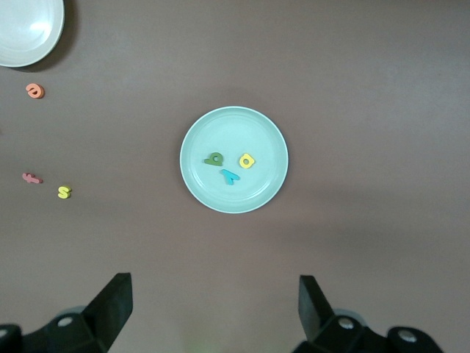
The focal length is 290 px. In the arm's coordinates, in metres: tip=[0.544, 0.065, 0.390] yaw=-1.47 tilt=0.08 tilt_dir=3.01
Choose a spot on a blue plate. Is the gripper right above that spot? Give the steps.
Blue plate: at (232, 182)
Where the gripper would land: (232, 169)
Error right in the image ≈ -0.001 m
Error up in the image ≈ -0.023 m
Image right, in the arm's axes = (cos(yaw), sin(yaw)) = (cos(-1.47), sin(-1.47)) = (0.101, -0.995)
Image up, in the arm's axes = (-sin(yaw), cos(yaw)) = (0.995, 0.101)
Move = error right × image right + error up × image up = -0.001 × (0.101, -0.995) + (-0.023) × (0.995, 0.101) = (-0.023, -0.001) m
Target = tip + move = (0.544, 0.065) + (-0.023, -0.001) = (0.521, 0.064) m
Length of the move = √((-0.023)² + (-0.001)²) = 0.023 m
Lined up (within 0.02 m)? 0.023 ≥ 0.02, so no
